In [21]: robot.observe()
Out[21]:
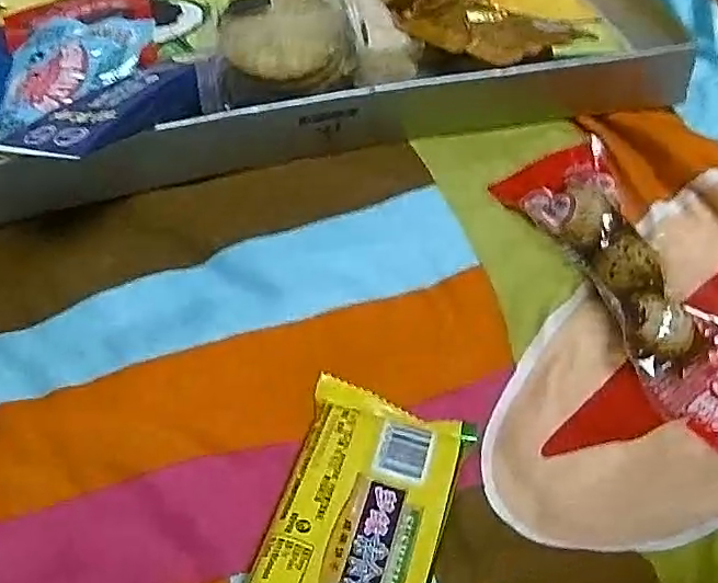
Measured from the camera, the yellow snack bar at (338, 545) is 9 in away.
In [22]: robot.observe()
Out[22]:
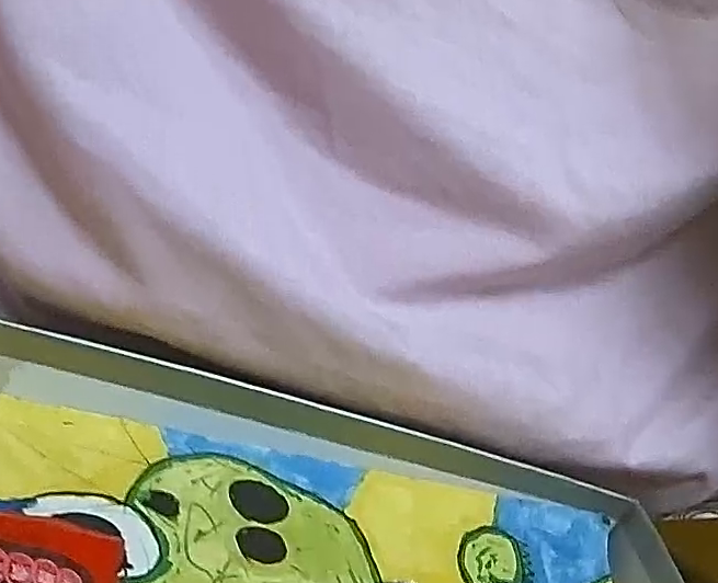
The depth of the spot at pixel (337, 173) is 13 in.
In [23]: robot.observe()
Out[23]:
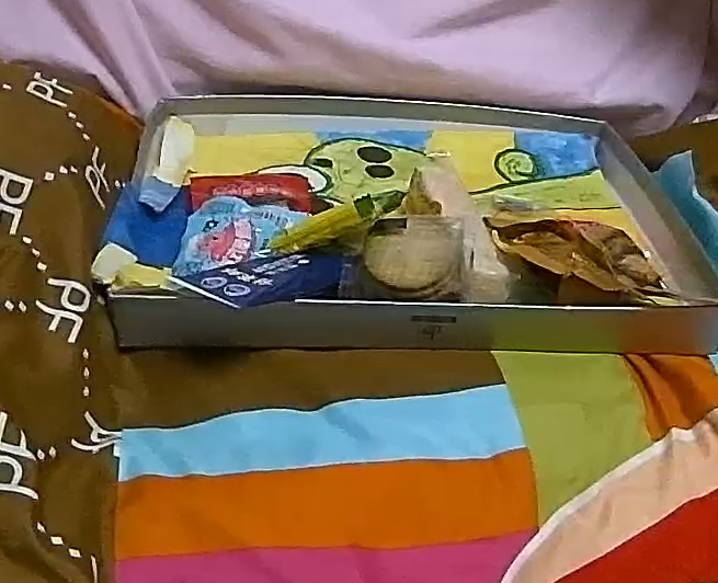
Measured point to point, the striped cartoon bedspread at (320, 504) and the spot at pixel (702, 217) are 13 in apart.
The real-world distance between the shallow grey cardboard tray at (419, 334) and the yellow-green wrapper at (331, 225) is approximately 3 in.
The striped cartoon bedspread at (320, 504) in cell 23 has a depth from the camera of 14 in.
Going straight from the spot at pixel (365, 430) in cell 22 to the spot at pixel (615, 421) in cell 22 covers 5 in.
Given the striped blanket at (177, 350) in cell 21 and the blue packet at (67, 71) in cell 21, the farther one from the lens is the blue packet.
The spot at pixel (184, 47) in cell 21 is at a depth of 15 in.
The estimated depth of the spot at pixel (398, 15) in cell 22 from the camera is 14 in.
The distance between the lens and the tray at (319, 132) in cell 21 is 12 in.
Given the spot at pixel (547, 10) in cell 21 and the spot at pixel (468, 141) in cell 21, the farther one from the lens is the spot at pixel (547, 10) in cell 21.
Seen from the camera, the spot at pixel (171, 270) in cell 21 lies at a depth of 12 in.
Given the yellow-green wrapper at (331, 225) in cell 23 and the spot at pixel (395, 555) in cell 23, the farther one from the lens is the yellow-green wrapper at (331, 225) in cell 23.
